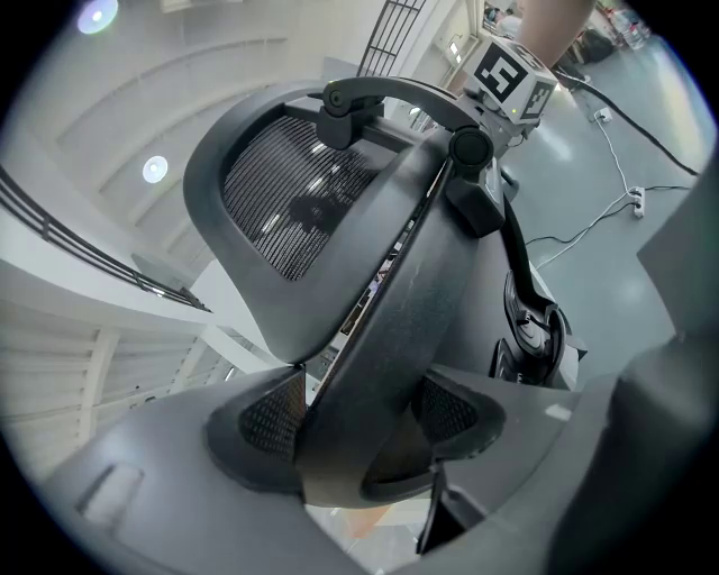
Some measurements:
depth from camera for the surface at 206,318
A rough figure will do. Write numbers in words.
Two hundred three centimetres.
Distance of the surface at 201,301 from camera < 130 centimetres?
No.
How far back from the lens is the surface at 252,325? A rough figure will do. Write numbers in words.
Two hundred seventy-five centimetres.
